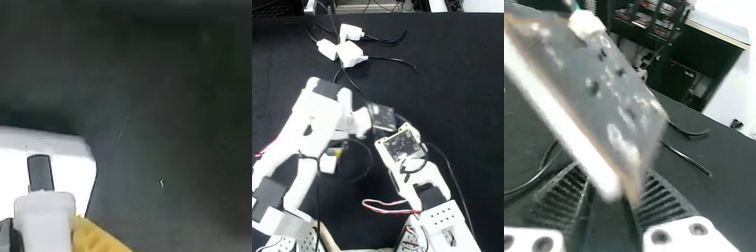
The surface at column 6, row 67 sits 17.4 cm from the camera.
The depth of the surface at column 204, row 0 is 18.2 cm.
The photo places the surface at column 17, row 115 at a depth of 18.3 cm.
